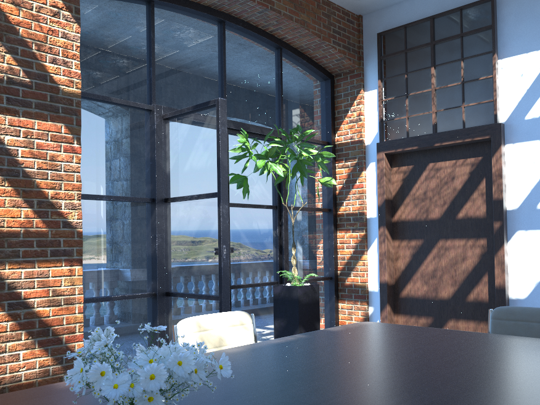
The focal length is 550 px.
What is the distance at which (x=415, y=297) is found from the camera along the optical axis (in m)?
6.09

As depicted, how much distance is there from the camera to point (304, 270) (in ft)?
20.8

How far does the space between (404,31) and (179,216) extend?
340 centimetres

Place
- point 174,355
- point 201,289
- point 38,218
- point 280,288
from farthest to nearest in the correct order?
point 280,288 > point 201,289 > point 38,218 > point 174,355

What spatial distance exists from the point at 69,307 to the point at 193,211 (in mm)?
1335

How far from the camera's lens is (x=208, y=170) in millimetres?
4511

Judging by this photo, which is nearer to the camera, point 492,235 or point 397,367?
point 397,367

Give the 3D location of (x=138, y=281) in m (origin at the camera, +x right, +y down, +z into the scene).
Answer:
(-1.14, 0.68, 4.68)

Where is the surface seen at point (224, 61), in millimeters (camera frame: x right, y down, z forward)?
(-457, -1410, 5572)

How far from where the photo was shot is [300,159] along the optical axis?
557cm

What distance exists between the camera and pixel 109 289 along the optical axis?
447 centimetres

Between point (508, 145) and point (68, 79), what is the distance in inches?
161

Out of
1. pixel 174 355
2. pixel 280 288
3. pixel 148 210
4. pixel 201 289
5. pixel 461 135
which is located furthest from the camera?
pixel 461 135

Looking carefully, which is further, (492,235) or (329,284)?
(329,284)

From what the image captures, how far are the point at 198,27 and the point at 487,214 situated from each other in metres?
3.44

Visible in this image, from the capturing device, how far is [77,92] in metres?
3.88

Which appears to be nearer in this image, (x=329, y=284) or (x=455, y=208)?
(x=455, y=208)

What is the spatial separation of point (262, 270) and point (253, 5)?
267 cm

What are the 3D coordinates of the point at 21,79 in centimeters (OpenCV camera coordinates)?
(-163, -80, 359)

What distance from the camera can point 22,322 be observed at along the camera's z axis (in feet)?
11.4

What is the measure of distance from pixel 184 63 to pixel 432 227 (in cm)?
313

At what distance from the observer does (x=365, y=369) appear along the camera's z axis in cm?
201

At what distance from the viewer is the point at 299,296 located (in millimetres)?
5153
